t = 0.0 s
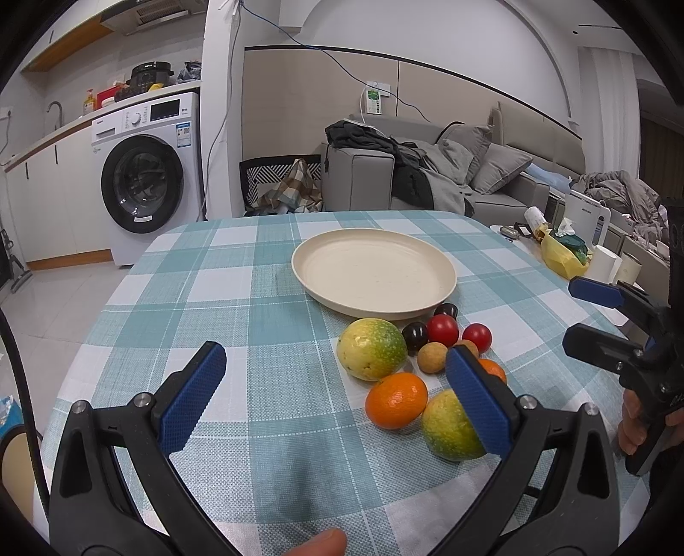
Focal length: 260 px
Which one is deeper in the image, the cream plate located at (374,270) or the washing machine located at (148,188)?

The washing machine

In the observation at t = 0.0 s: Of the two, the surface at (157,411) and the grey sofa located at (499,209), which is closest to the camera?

The surface at (157,411)

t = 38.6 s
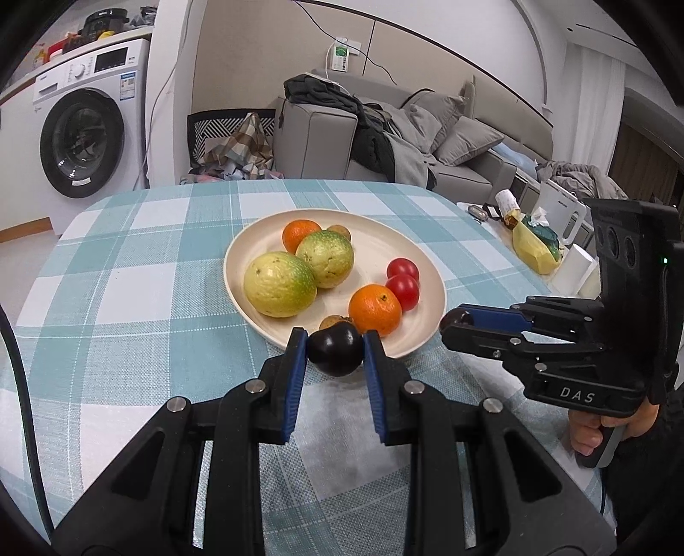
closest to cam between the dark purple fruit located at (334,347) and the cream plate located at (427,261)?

The dark purple fruit

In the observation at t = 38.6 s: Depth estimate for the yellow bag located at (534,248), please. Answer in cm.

51.6cm

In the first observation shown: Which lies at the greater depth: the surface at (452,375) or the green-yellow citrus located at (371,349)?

The green-yellow citrus located at (371,349)

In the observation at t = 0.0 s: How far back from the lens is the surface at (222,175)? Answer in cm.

107.9cm

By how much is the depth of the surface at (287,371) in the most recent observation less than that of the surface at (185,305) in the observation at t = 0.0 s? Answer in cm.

16.8cm

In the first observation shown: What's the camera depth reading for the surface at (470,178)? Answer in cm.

130.3cm

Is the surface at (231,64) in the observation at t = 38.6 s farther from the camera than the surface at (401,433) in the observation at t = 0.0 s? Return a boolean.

True

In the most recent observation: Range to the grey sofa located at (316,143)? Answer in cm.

85.3cm

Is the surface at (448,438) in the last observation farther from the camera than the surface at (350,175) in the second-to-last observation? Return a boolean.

False

